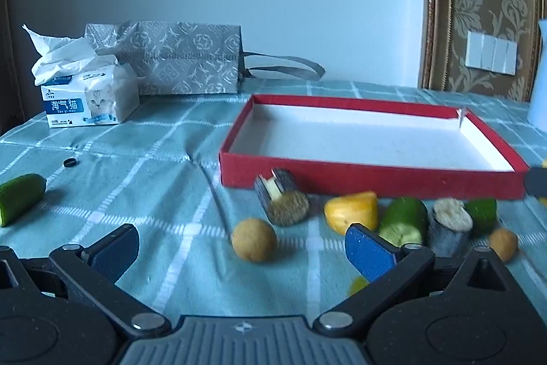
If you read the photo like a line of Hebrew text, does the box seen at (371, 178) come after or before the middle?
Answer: Before.
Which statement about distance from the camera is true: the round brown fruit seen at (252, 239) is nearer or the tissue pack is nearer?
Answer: The round brown fruit is nearer.
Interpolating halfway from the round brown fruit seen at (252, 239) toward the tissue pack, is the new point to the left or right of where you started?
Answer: Left.
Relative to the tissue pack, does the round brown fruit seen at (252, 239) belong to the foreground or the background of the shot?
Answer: The foreground.
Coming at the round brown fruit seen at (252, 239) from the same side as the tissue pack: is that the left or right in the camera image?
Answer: Left.
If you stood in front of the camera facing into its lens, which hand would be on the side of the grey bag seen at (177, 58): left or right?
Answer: Right.
